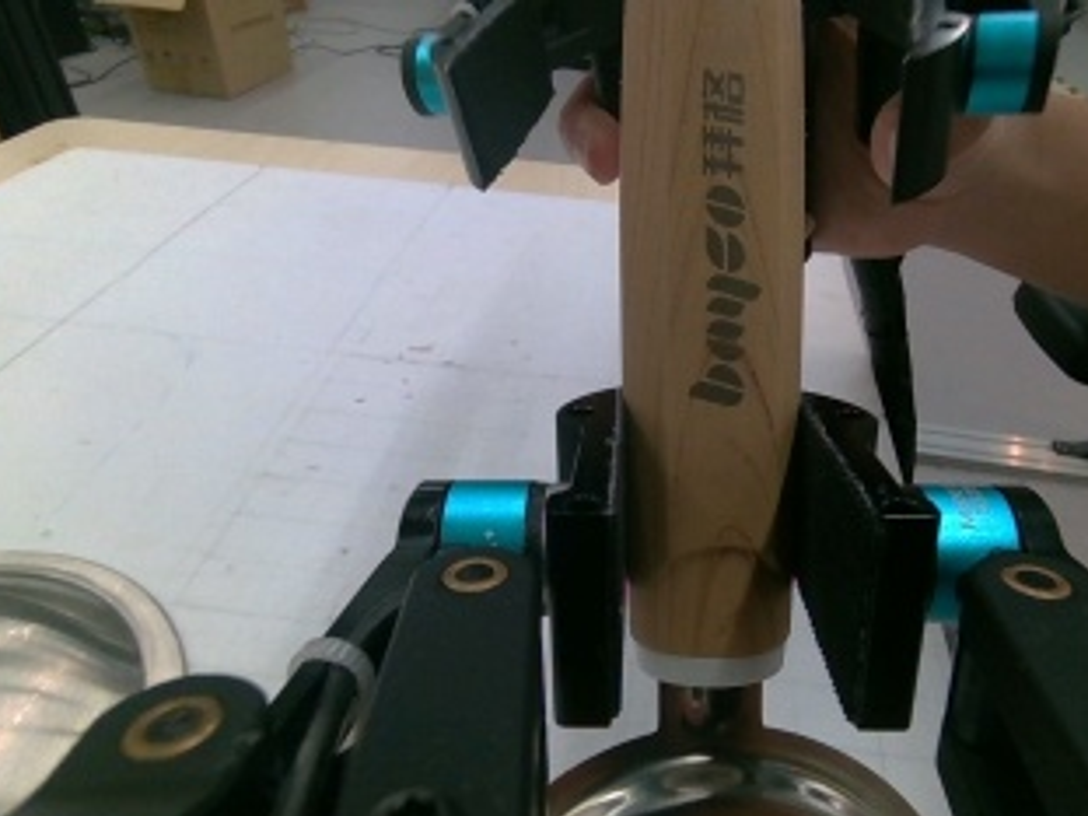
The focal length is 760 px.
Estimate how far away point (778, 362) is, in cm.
8.5
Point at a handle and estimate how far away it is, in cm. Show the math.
Pixel: (711, 78)
Edges: (624, 343), (799, 343)
Size in the image = 799 - 624 = 175 px
Actual size ≈ 2.0 cm
Depth = focal length × actual size / size in the image = 760 × 2.0 / 175 = 8.7 cm
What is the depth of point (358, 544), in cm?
25.8
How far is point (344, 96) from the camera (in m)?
2.641
